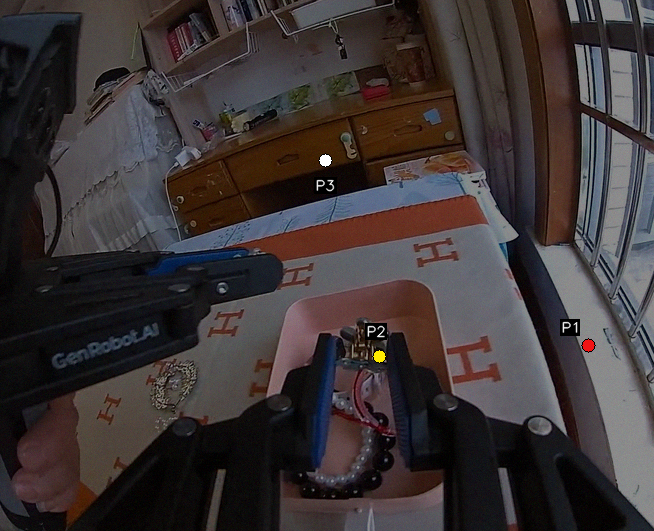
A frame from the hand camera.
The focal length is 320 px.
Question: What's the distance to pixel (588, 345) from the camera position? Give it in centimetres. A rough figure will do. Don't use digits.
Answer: Forty-seven centimetres.

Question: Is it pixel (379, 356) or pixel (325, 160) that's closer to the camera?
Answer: Pixel (379, 356).

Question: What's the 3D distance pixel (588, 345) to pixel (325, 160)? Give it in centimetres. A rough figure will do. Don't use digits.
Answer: Ninety-four centimetres.

